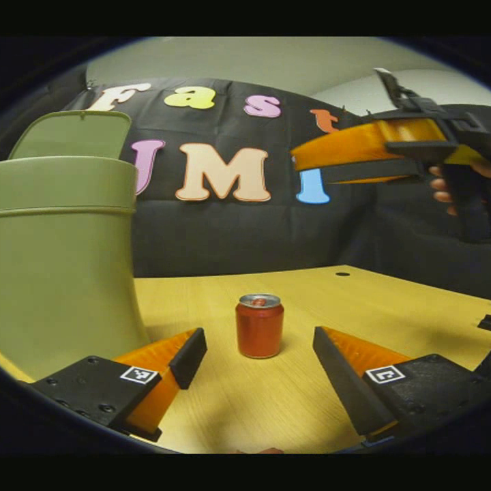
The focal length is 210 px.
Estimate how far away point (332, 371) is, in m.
0.098
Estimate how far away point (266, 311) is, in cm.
23.4
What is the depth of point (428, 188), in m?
0.649
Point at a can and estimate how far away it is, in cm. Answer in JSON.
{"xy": [259, 326], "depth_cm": 23.7}
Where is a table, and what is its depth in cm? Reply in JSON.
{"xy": [270, 402], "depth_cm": 16.5}
